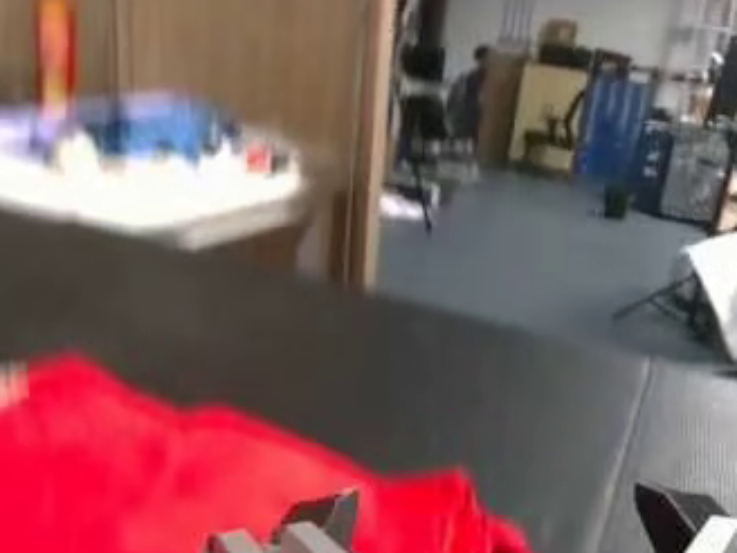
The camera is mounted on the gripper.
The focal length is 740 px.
Give me the direct distance from the spot at pixel (266,506) to the T-shirt near (34,511). Measure in meters. 0.081 metres
Estimate depth: the T-shirt near (34,511). Measure in meters. 0.276 metres
What's the straight distance from the spot at pixel (699,257) over to the spot at pixel (670,196) in meters? 3.131 metres
Which has the larger distance to the camera, the spot at pixel (266,506) or the spot at pixel (284,55)? the spot at pixel (284,55)
